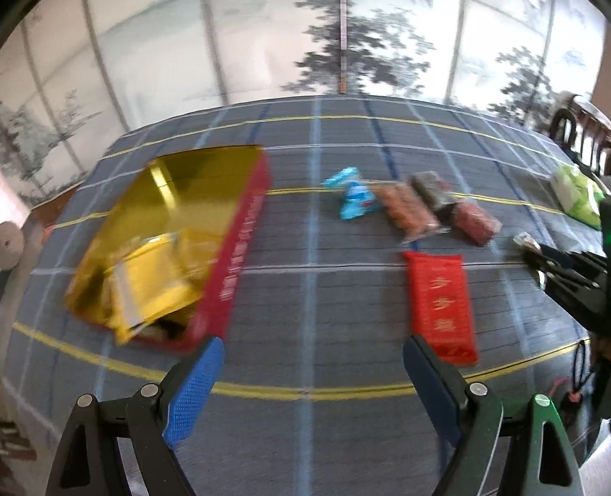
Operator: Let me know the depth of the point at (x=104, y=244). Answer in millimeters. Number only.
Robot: 230
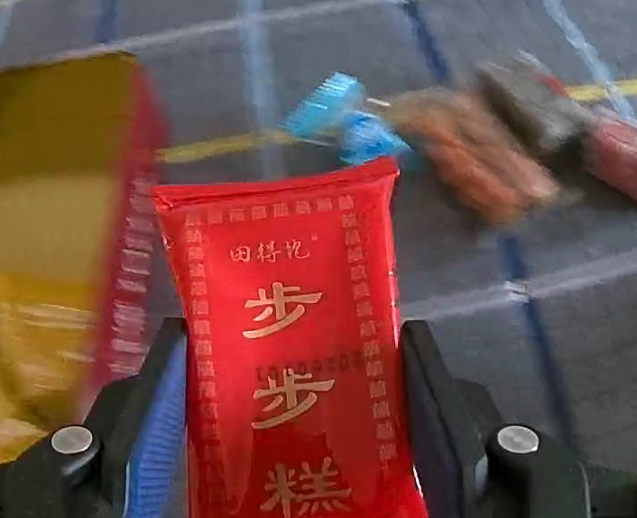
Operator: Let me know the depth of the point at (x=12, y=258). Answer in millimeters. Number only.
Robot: 256
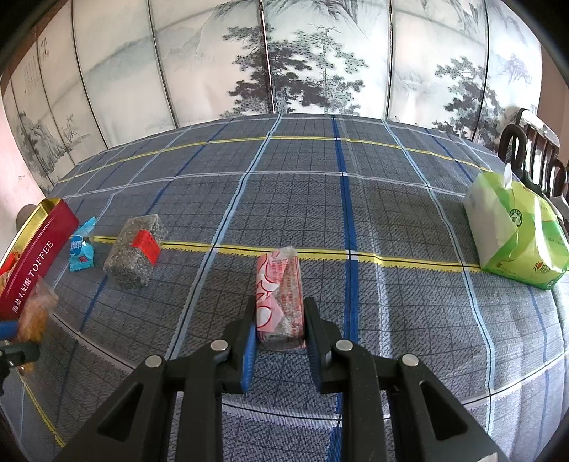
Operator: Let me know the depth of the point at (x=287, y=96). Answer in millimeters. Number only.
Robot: 715
